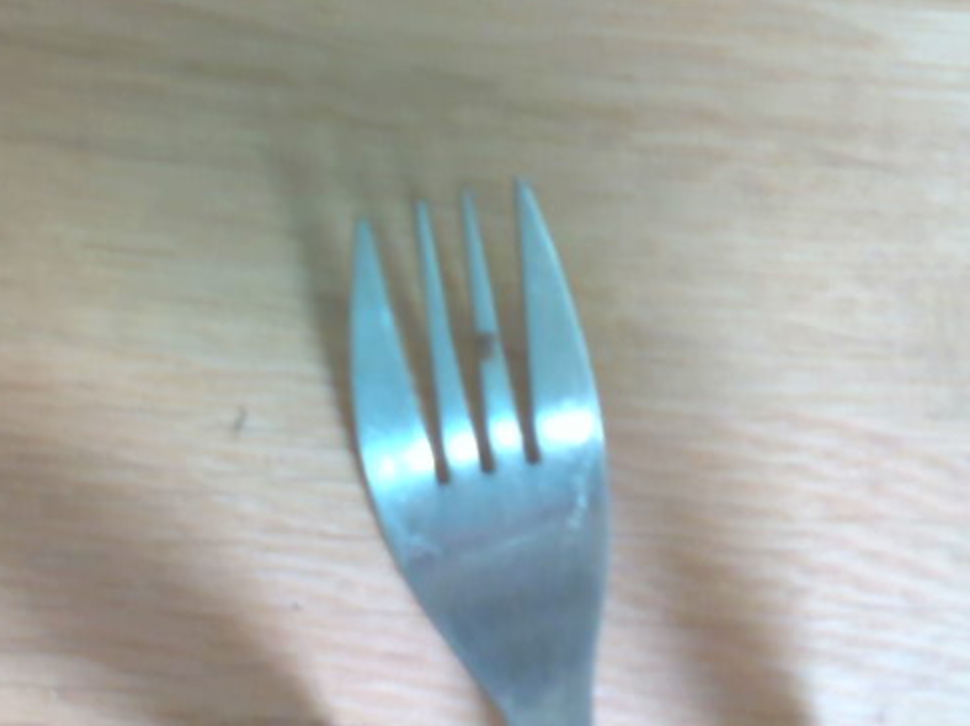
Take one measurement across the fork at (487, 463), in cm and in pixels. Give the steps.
Real size ≈ 2.8 cm
Edges: (368, 483), (603, 444)
Size in the image = sqrt((603 - 368)^2 + (483 - 444)^2) = 238 px
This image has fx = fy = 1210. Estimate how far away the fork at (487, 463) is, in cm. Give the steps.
Depth = focal length * real size / size in the image = 1210 * 2.8 / 238 = 14.2 cm
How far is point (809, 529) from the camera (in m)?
0.145
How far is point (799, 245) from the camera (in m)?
0.145
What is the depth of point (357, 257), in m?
0.143
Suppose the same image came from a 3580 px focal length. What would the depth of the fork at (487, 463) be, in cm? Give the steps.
Depth = focal length * real size / size in the image = 3580 * 2.8 / 238 = 42.1 cm
